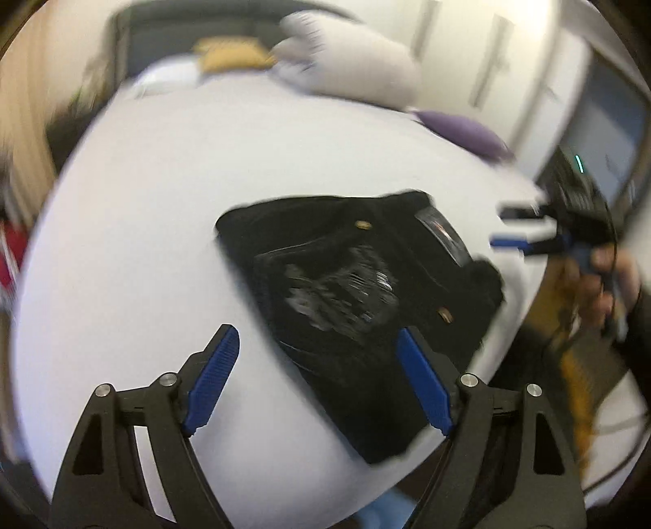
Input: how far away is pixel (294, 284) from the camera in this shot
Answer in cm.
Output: 21.5 cm, roughly.
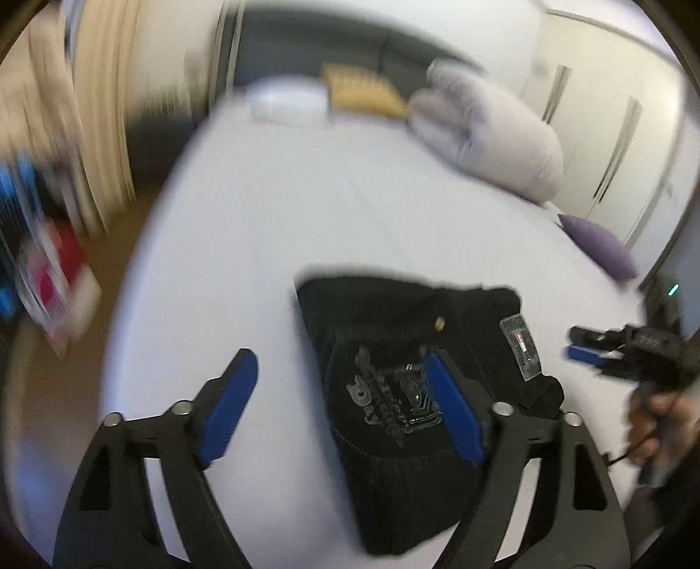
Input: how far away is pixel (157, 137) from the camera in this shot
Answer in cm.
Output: 106.6 cm, roughly.
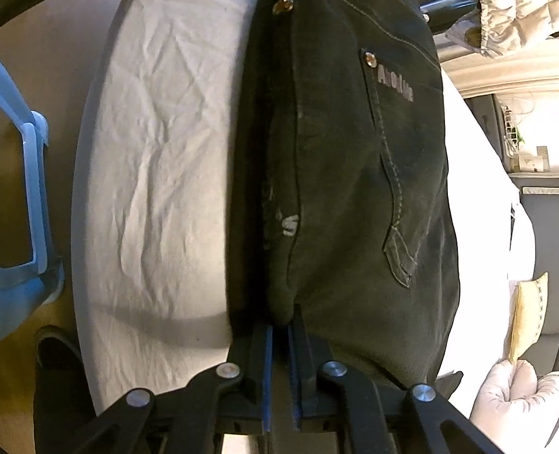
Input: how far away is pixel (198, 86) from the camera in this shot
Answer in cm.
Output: 13.1 cm, roughly.
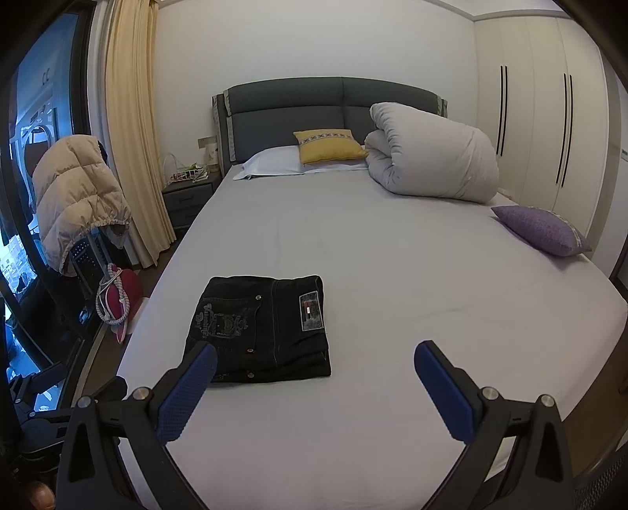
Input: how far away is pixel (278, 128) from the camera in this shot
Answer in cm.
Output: 161.1 cm, roughly.
